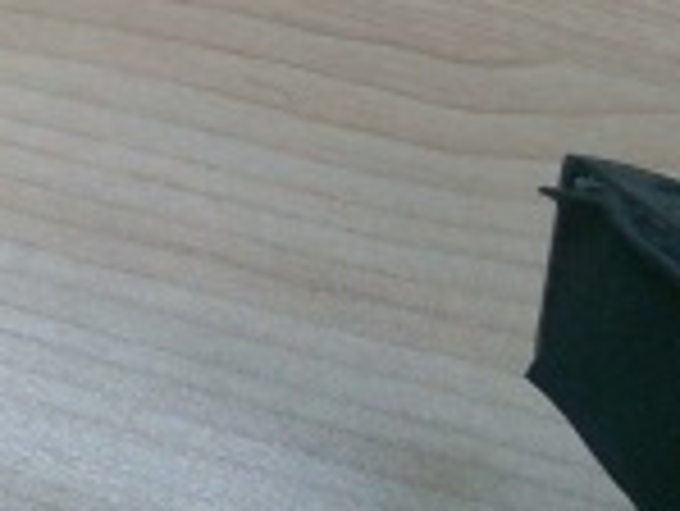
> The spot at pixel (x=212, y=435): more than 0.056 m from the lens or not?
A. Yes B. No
A. Yes
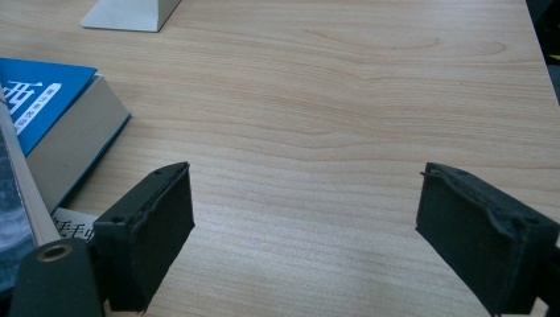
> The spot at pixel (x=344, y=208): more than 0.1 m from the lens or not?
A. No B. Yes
B. Yes
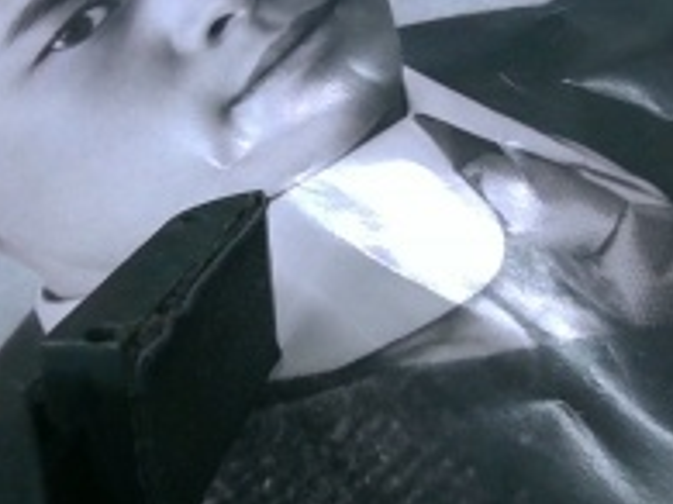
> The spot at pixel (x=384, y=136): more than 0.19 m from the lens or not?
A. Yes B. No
B. No
